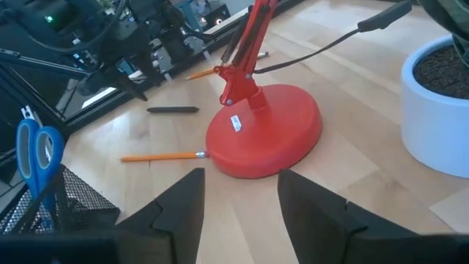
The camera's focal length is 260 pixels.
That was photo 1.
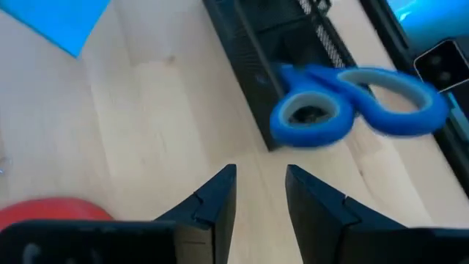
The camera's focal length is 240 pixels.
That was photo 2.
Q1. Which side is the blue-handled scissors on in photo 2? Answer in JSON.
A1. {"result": "right"}

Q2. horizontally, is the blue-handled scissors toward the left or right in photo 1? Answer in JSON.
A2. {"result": "left"}

